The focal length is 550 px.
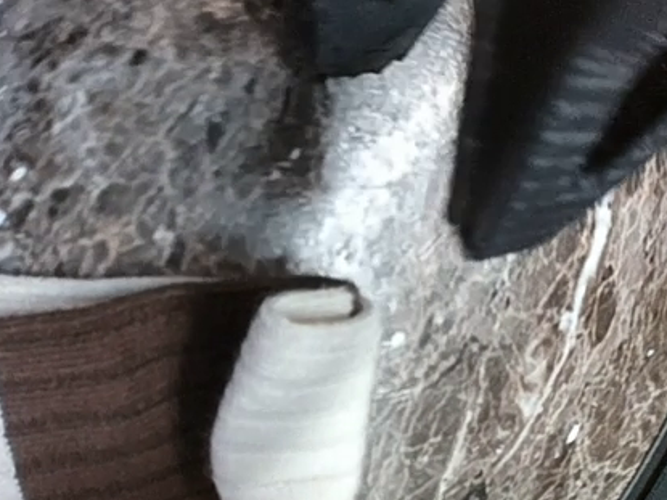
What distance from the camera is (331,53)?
0.275 ft

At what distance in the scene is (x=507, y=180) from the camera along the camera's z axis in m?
0.048

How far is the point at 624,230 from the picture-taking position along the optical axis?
0.125 metres

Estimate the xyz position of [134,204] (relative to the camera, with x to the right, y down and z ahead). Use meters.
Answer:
(-0.031, -0.007, 0.082)

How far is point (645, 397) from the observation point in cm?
14.0

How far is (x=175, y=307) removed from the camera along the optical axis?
0.081 m

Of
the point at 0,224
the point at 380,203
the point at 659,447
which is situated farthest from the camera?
the point at 659,447

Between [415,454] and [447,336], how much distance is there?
26 mm

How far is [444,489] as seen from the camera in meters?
0.115

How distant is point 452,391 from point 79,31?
0.097 meters

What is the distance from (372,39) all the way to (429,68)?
1.8 centimetres

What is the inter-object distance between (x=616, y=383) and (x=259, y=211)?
0.107 meters

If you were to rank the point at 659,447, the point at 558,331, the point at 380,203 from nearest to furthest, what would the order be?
1. the point at 380,203
2. the point at 558,331
3. the point at 659,447

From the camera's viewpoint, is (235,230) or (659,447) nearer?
(235,230)

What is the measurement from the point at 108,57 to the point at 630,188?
0.391 feet

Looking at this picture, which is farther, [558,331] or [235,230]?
[558,331]

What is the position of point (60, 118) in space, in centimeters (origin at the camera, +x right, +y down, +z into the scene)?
(-4.1, -2.0, 7.6)

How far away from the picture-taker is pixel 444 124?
101 mm

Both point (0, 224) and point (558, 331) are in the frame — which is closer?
point (0, 224)

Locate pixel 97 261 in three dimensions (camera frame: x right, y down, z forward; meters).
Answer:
(-0.037, 0.002, 0.081)

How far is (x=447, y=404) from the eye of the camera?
0.363 ft

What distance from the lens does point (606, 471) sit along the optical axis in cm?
13.8
